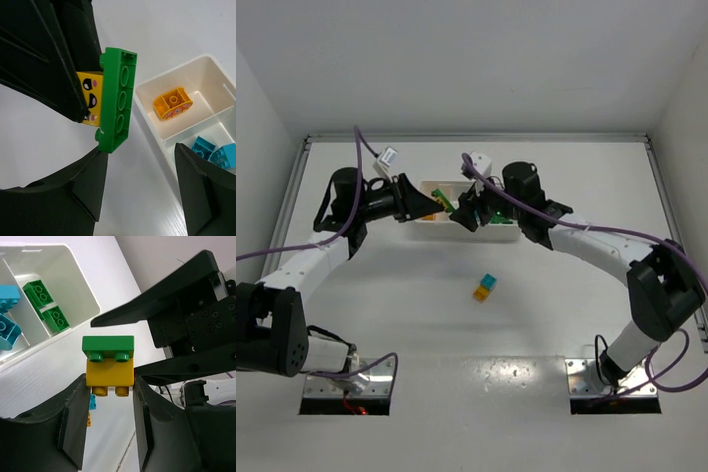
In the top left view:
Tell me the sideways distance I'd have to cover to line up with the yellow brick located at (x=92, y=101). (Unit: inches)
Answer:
1.1in to the left, approximately.
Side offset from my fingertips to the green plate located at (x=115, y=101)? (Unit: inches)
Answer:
It's 0.5in to the left.
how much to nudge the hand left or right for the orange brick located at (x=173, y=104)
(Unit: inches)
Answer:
2.1in to the right or so.
